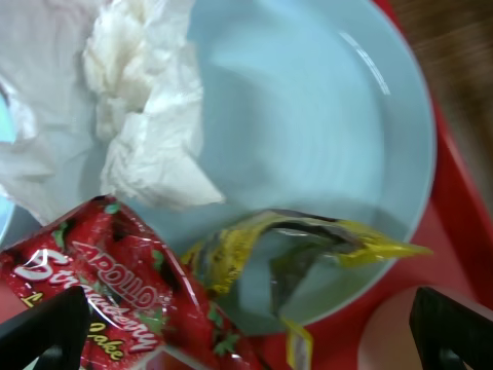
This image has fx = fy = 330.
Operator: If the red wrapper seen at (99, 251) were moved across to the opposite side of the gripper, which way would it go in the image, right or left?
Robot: Right.
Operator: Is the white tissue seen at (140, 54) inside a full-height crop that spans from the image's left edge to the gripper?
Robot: Yes.
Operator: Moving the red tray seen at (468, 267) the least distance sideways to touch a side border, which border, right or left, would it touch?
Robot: Right.
